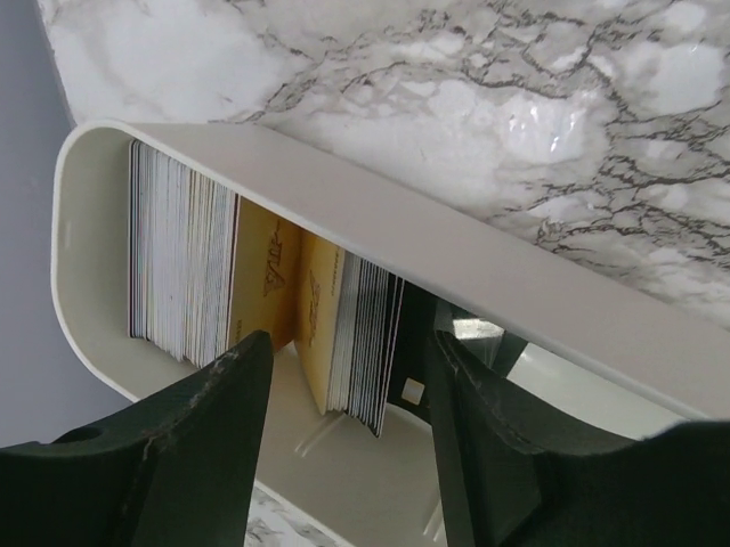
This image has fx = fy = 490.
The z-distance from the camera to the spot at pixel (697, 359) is 136 mm.
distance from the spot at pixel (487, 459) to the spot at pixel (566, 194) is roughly 127 mm
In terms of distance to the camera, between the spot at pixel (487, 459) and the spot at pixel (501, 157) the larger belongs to the spot at pixel (501, 157).
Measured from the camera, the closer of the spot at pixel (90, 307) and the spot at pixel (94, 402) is the spot at pixel (90, 307).
